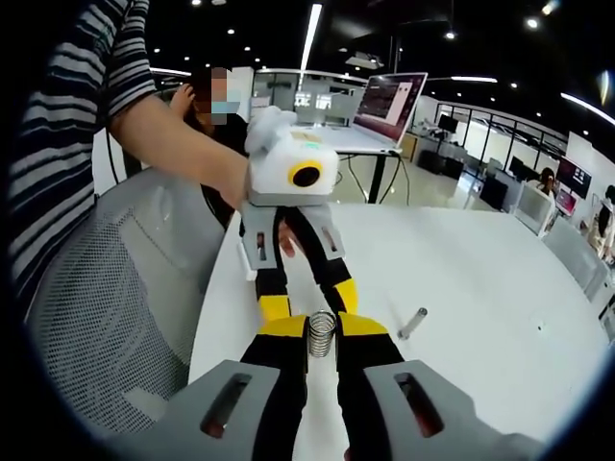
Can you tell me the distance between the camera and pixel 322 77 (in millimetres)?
4336

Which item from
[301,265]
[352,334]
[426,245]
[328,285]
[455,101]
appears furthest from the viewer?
[455,101]

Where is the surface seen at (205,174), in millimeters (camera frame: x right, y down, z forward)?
(-129, -63, 209)

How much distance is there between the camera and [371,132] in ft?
1.942

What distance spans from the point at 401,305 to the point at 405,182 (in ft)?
11.613

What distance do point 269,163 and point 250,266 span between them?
8.1 centimetres

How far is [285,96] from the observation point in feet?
15.129

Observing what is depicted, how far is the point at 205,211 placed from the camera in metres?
0.344

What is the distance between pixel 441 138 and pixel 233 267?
18.205 ft

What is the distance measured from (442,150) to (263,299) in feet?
18.349

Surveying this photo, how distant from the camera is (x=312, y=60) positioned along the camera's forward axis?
398.5cm

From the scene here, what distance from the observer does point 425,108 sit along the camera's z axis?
4.539 metres

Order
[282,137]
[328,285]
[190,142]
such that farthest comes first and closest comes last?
[190,142] > [328,285] > [282,137]

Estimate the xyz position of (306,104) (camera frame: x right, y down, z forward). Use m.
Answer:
(-0.230, -3.262, 4.686)

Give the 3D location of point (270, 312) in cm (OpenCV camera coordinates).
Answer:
(-3.2, 6.2, 13.8)

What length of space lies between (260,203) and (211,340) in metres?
0.174

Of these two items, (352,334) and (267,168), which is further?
(267,168)

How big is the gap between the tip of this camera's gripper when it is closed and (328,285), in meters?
0.042

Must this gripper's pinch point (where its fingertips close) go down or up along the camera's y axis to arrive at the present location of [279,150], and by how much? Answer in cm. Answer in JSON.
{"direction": "up", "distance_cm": 11.9}

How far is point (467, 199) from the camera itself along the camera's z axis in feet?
10.444

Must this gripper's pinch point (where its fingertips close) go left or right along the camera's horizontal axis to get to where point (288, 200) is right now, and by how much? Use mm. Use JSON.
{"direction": "left", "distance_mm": 27}

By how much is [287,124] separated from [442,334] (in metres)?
0.317

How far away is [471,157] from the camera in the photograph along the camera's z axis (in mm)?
4088

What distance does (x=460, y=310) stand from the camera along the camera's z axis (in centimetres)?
24.8

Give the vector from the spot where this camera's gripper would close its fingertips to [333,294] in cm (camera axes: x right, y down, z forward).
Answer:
(1.2, -0.7, 3.6)

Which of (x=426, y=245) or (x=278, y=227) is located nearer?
(x=278, y=227)

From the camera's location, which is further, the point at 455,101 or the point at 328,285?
the point at 455,101
